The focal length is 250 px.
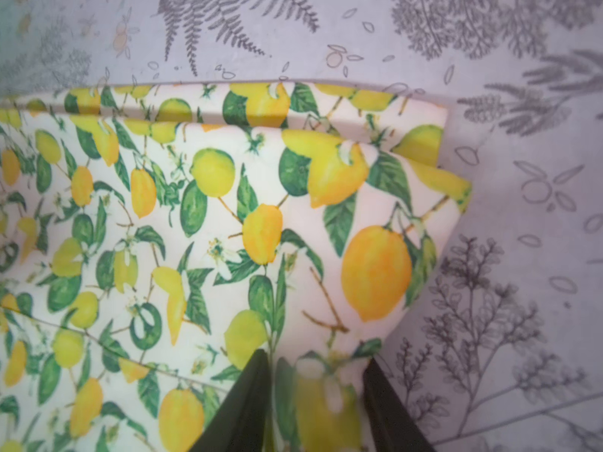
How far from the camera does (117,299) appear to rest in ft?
0.436

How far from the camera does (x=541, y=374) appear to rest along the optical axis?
0.080m

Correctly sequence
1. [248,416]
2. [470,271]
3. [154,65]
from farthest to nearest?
[154,65], [470,271], [248,416]

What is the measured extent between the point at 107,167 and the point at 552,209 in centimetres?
20.3

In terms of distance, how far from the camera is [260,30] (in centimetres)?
13.5

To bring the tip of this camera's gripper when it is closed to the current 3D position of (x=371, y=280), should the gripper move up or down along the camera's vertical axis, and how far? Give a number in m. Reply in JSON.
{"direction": "up", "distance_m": 0.034}

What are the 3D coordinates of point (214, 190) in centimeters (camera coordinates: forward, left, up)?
(11.3, 3.8, 1.5)

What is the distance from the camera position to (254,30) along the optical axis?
0.136 metres

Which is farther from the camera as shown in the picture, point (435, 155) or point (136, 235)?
point (136, 235)

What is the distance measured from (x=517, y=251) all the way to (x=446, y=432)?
0.212ft

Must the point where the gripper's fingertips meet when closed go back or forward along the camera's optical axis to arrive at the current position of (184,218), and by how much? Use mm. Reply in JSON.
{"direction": "forward", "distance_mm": 25}

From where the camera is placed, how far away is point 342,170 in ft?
0.269

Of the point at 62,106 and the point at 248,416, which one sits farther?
the point at 62,106

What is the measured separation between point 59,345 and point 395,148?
0.192 meters

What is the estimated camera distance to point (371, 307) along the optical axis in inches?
2.94

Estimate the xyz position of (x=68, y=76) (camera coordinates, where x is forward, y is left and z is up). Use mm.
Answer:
(193, 173, 104)

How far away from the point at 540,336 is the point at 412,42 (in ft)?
0.378

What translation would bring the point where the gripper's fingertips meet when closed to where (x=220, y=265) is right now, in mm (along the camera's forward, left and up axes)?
(15, 39, 33)

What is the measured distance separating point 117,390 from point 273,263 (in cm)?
9.6

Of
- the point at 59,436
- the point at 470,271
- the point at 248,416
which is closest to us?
the point at 248,416

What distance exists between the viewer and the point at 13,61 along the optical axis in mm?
225

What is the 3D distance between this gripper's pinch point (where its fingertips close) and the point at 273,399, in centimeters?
2.1

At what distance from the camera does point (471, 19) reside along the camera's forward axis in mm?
99

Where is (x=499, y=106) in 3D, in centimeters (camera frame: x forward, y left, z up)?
(9.2, -7.5, 4.2)

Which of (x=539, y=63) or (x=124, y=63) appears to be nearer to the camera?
(x=539, y=63)

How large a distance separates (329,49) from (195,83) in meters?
0.080

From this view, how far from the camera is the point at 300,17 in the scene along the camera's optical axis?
5.00 inches
